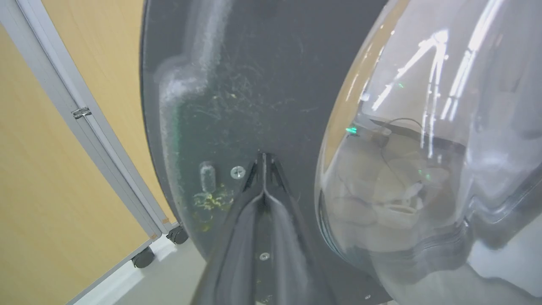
How far is the point at (96,128) from where the picture was taken? about 20.0 inches
